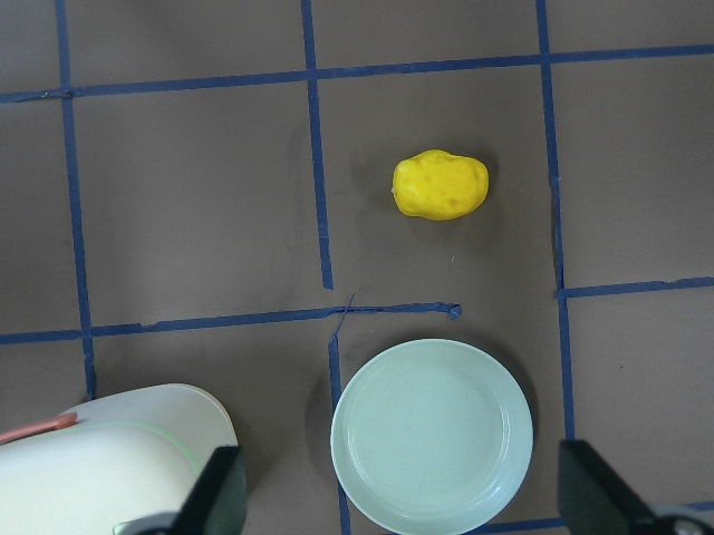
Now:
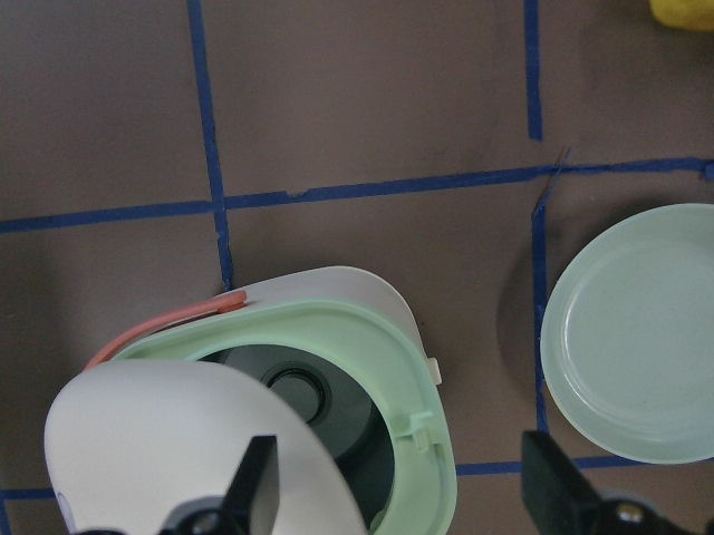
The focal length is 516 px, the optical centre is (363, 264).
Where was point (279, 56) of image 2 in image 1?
[138, 224]
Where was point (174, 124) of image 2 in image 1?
[54, 271]
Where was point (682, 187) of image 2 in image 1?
[434, 324]
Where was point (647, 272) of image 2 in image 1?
[411, 387]
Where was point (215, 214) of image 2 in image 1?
[84, 340]
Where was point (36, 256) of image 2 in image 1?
out of view
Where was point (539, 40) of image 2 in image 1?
[328, 220]
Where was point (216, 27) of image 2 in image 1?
[91, 202]
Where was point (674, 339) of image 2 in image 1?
[435, 437]
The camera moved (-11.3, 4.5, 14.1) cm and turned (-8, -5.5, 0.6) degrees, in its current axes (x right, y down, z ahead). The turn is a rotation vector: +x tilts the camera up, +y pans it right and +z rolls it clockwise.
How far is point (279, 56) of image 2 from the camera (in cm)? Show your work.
In image 1: (138, 224)
Lens distortion: small
Without the rotation = (138, 224) rotated by (8, 5.5, -0.6) degrees = (190, 155)
Parallax in y = 155 - 56 = 99 px
Pixels from centre = 155 - 264 = -109 px
Depth = (focal length · move down - pixels from centre · move ahead) / parallax = (516 · 4.5 - (-109) · 14.1) / 99 = (2322 - (-1536.9)) / 99 = 3858.9 / 99 = 39.0 cm
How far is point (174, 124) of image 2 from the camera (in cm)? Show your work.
In image 1: (54, 271)
Lens distortion: small
Without the rotation = (54, 271) rotated by (8, 5.5, -0.6) degrees = (116, 203)
Parallax in y = 203 - 124 = 79 px
Pixels from centre = 203 - 264 = -61 px
Depth = (focal length · move down - pixels from centre · move ahead) / parallax = (516 · 4.5 - (-61) · 14.1) / 79 = (2322 - (-860.1)) / 79 = 3182.1 / 79 = 40.3 cm
